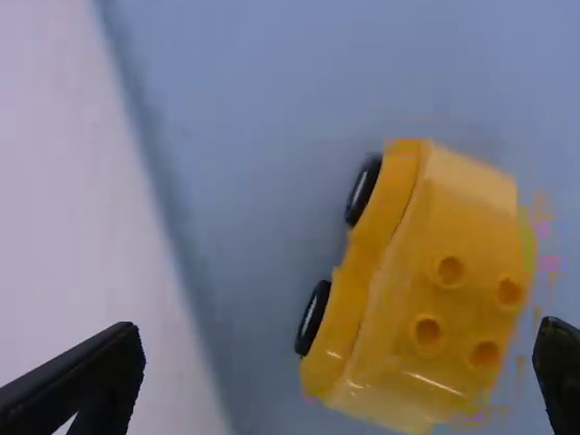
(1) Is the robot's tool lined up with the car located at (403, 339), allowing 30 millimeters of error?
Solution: Yes.
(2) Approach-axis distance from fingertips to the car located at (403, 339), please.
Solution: Estimated 6 millimeters.
